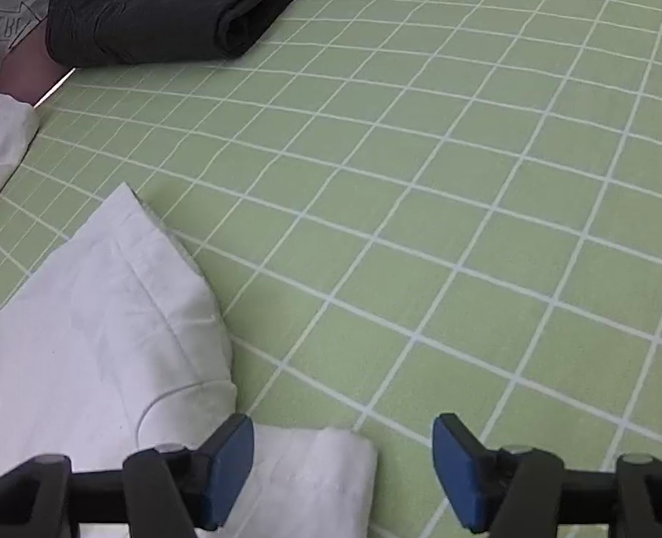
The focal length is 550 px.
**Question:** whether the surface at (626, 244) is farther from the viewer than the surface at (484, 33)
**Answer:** no

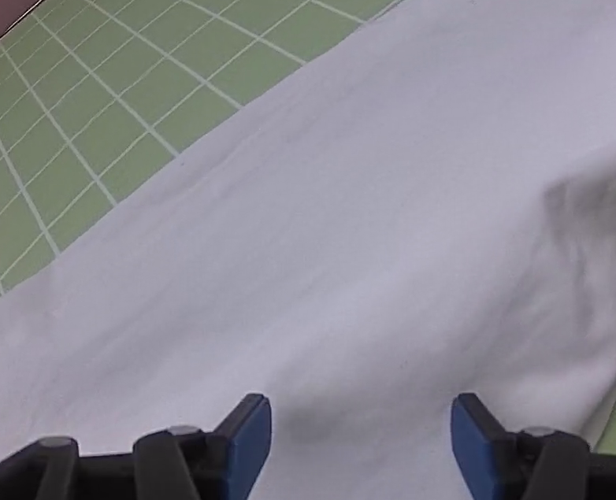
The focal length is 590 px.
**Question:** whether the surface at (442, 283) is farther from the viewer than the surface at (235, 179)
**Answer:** no

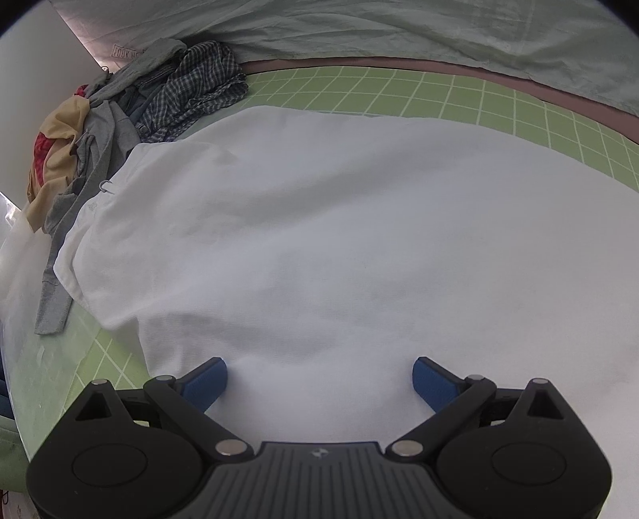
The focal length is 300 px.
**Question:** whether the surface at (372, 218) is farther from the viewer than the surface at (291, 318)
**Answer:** yes

